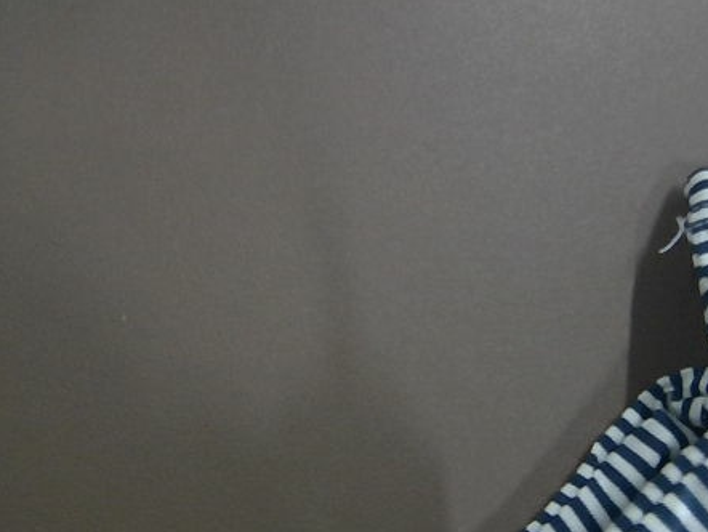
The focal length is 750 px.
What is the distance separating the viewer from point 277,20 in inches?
7.13

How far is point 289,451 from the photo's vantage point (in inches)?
6.62

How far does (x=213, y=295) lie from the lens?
0.558 feet

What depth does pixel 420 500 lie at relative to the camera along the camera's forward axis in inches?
6.74

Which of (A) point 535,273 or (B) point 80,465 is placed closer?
(B) point 80,465

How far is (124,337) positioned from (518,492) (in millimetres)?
98

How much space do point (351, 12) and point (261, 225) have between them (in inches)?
2.28

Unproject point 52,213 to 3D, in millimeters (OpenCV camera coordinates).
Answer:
(-66, -11, 167)

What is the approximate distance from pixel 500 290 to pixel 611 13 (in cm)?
8.1

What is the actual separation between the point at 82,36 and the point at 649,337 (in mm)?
154

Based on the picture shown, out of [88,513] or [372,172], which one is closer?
[88,513]

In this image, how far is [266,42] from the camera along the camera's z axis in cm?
18.0

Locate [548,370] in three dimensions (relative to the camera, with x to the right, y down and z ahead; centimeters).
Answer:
(4.8, 2.6, 18.0)

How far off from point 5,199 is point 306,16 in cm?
8.1

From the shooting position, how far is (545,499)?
17.6cm

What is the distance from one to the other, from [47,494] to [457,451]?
0.091 meters

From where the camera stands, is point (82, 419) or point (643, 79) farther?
point (643, 79)

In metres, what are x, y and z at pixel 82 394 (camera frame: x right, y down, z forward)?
(-0.059, 0.028, 0.163)

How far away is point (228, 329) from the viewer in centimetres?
17.0

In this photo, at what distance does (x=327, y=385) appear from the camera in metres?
0.171

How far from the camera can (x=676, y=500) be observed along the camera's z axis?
0.160 meters
